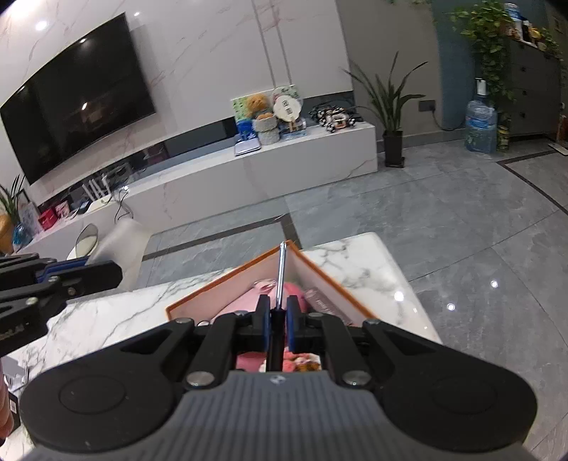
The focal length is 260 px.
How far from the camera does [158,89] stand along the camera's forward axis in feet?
4.230

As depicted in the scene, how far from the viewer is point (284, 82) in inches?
55.16

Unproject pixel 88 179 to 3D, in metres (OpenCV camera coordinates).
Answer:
(-1.357, -0.427, 1.512)

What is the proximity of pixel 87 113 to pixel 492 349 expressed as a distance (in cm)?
223.7

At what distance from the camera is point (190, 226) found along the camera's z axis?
5.087 feet

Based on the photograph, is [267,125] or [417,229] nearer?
[417,229]

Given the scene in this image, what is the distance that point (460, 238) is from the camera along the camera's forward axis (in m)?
0.984

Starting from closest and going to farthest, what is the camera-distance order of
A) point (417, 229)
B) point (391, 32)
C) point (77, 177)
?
1. point (417, 229)
2. point (391, 32)
3. point (77, 177)

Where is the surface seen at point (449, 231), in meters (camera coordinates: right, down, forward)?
(0.775, -0.037, 1.032)

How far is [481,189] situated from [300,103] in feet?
3.915

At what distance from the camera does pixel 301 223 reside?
4.338 feet

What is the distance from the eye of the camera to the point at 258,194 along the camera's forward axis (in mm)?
1538

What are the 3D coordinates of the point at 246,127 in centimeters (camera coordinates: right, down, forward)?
(-19.7, -68.2, 150.9)

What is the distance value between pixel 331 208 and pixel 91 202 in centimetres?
158.7

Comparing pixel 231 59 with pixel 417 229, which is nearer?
pixel 417 229

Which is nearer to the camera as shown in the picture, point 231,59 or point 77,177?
point 231,59

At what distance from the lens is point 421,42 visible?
1.275m

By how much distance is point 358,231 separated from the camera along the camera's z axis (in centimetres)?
118.0

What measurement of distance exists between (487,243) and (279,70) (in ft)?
4.734

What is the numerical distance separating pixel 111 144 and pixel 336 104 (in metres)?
1.495

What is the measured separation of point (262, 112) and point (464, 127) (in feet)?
5.525

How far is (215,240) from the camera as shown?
1375 millimetres

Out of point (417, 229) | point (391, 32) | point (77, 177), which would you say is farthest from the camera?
point (77, 177)
